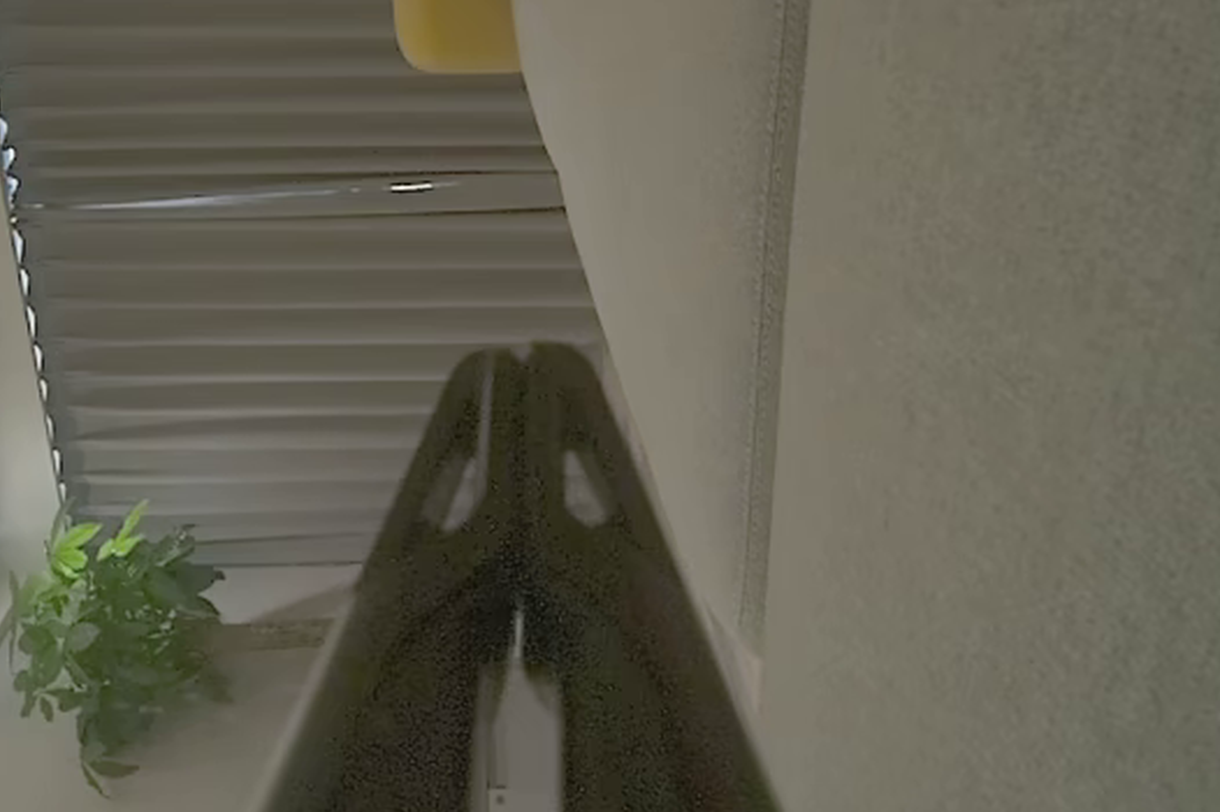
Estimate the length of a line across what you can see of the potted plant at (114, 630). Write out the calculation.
Physical size ≈ 69.3 cm
Endpoints: (47, 545), (179, 712)
Size in pixels = sqrt((179 - 47)^2 + (712 - 545)^2) = 213 px
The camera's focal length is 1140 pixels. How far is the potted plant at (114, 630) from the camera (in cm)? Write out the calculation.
Distance from the camera = focal length * physical size / size in pixels = 1140 * 69.3 / 213 = 370.9 cm
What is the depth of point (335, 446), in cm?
431.2
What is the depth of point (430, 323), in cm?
414.1
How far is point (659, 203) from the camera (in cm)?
77.0
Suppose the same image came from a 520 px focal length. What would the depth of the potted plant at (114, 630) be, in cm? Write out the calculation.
Distance from the camera = focal length * physical size / size in pixels = 520 * 69.3 / 213 = 169.2 cm
